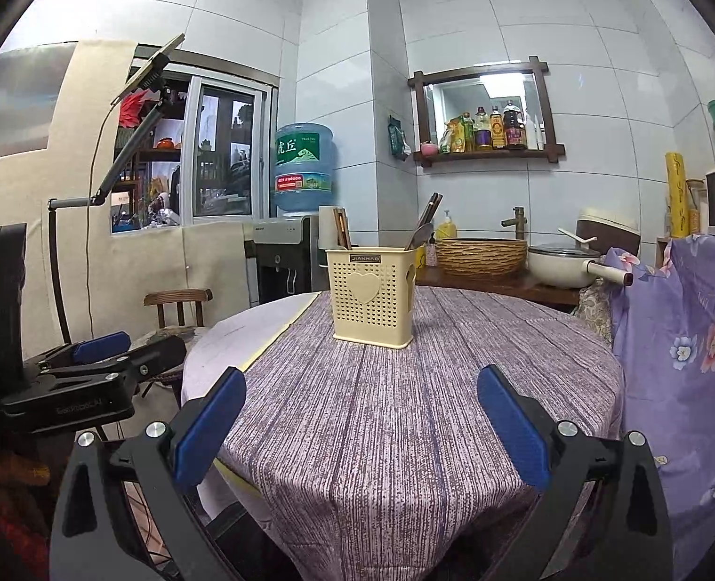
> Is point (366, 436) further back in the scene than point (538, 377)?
No.
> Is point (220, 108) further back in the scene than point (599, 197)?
Yes.
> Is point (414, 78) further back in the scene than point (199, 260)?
Yes.
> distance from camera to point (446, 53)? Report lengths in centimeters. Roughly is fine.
It's about 116 cm away.
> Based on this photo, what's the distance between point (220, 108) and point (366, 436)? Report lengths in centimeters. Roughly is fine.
Roughly 147 cm in a straight line.
